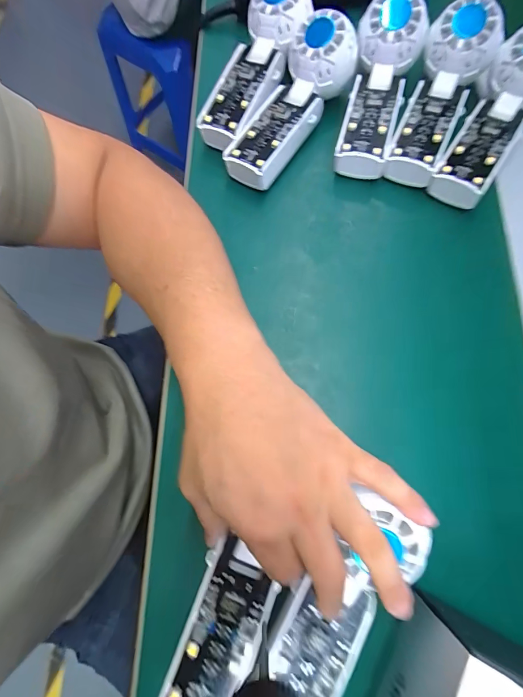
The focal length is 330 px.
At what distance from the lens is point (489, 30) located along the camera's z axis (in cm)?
30.4

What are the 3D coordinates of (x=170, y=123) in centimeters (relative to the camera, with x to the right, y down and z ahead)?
(-28.6, -71.0, 106.9)

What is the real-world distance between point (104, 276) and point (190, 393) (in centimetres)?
72.0

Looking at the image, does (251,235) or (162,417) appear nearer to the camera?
(251,235)

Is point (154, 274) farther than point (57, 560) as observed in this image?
No

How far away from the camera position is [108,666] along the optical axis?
36.5cm

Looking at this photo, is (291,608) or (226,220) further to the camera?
(226,220)

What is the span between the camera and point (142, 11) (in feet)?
2.36

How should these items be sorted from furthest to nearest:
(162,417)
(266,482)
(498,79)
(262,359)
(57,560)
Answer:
(162,417) → (498,79) → (57,560) → (262,359) → (266,482)

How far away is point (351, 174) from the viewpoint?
0.33 m

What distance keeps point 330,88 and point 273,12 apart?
94 mm

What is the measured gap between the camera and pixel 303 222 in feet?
1.05

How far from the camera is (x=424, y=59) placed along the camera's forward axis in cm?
33.5

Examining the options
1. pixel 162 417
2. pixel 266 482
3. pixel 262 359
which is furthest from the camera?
pixel 162 417

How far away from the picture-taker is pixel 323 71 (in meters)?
0.32

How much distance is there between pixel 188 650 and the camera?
0.20 meters

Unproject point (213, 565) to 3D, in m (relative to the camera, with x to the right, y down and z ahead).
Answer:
(-0.031, 0.143, 0.219)

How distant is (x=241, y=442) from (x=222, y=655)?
0.14 meters

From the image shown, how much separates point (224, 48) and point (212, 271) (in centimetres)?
40.1

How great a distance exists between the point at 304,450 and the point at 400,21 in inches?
16.58

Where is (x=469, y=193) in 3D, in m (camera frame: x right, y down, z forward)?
(0.187, -0.139, 0.294)

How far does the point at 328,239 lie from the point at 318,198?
1.93 inches

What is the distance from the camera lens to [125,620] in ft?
1.21
